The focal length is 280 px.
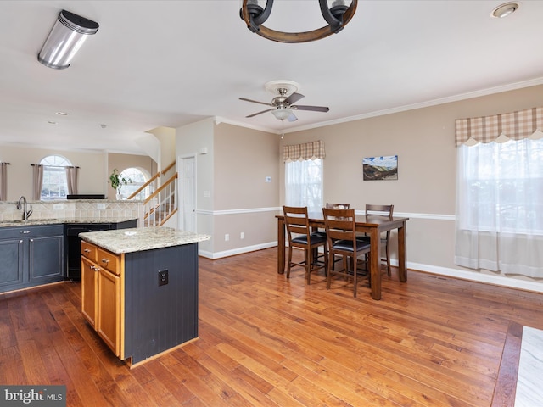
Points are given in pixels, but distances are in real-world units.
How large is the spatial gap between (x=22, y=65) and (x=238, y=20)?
97.3 inches

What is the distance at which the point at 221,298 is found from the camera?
10.5 feet

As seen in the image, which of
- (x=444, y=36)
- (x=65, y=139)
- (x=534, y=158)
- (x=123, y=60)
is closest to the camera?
(x=444, y=36)

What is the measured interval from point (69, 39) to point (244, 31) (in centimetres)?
145

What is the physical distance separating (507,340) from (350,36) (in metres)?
2.82

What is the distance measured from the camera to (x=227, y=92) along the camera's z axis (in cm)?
377

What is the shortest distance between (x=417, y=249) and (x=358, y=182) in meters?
1.45

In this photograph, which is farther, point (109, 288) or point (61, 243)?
point (61, 243)

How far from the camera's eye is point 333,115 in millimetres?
4906

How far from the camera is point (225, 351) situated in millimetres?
2156

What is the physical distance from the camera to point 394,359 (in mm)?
2031

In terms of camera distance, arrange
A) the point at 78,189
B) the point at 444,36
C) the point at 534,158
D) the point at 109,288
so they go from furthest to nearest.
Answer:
the point at 78,189, the point at 534,158, the point at 444,36, the point at 109,288

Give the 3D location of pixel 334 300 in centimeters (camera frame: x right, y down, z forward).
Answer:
(71, 108, 314)

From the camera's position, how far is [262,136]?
5.82m

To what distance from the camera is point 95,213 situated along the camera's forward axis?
13.6 feet

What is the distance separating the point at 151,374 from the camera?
188cm

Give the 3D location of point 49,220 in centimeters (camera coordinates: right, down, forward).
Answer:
(-292, 22, 370)

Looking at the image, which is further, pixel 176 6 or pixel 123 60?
pixel 123 60

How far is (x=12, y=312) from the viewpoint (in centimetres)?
280

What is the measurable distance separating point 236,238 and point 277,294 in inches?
88.3

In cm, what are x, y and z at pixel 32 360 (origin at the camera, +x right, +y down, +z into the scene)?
(-169, 112, 200)

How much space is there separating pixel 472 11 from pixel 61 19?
9.94 feet

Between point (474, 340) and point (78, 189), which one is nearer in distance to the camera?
point (474, 340)
